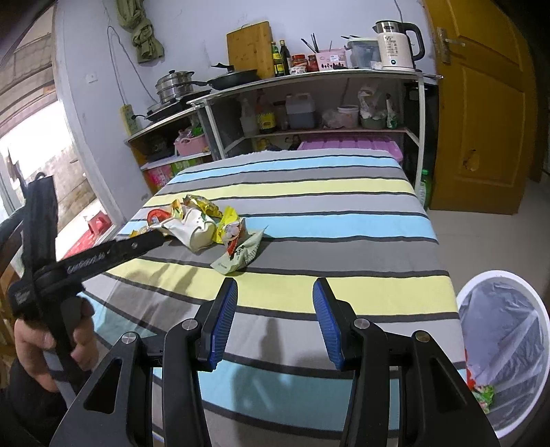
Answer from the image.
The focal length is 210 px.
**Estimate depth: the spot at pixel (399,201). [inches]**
10.9

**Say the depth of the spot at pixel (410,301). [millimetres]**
163

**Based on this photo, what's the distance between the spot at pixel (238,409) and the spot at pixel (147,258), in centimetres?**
27.0

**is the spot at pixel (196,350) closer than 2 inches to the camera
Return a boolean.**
false

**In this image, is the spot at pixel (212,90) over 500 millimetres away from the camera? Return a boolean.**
true

